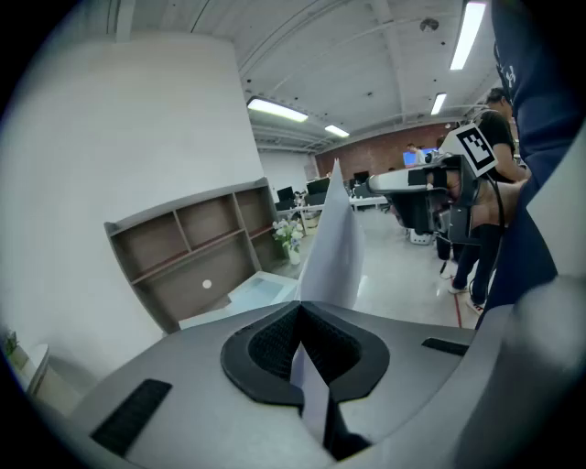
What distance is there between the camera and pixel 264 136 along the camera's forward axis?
339.5cm

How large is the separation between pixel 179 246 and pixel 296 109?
8.487ft

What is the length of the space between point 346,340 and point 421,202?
192mm

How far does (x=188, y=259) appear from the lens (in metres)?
0.623

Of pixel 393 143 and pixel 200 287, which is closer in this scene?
pixel 200 287

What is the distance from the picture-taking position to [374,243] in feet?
7.791

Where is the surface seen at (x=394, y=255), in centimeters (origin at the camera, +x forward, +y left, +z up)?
(184.6, -147.0, -30.5)

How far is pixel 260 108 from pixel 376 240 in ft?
9.680

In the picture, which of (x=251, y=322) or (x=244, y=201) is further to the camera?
(x=244, y=201)

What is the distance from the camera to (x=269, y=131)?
2998mm

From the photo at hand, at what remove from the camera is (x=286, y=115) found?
1932 mm

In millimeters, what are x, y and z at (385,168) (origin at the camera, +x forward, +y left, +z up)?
(4446, -3325, 2553)

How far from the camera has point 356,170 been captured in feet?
16.656

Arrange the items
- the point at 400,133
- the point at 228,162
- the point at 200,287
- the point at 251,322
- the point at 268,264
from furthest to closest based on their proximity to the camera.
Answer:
the point at 400,133 > the point at 268,264 > the point at 228,162 > the point at 200,287 > the point at 251,322

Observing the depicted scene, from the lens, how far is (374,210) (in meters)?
4.382

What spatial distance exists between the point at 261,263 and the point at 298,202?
8.963 feet

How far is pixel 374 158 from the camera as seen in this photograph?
453.7 centimetres
